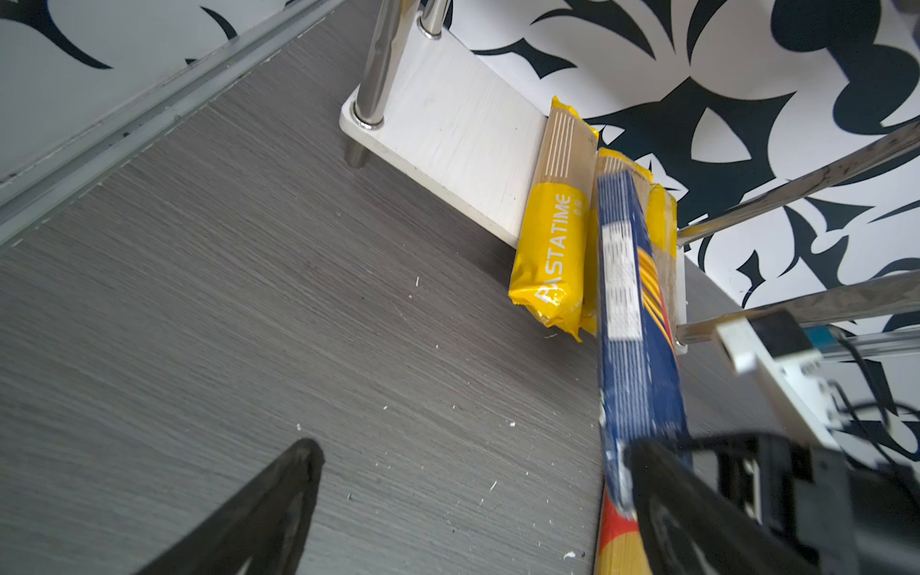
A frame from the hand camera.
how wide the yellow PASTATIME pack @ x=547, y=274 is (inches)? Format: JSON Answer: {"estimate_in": 2.5}
